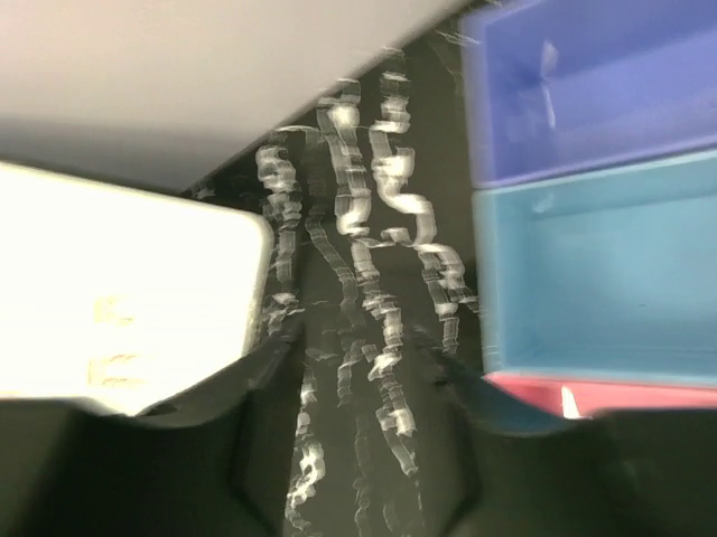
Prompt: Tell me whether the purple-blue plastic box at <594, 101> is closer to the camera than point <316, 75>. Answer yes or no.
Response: Yes.

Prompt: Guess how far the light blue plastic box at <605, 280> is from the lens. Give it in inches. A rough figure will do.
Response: 8 inches.

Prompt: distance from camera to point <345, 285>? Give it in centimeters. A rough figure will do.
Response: 31 centimeters.

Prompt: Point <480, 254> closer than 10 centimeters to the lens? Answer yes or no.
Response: No.

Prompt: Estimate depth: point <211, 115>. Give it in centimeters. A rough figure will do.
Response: 32 centimeters.

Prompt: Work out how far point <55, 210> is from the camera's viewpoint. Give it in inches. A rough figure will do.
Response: 10 inches.

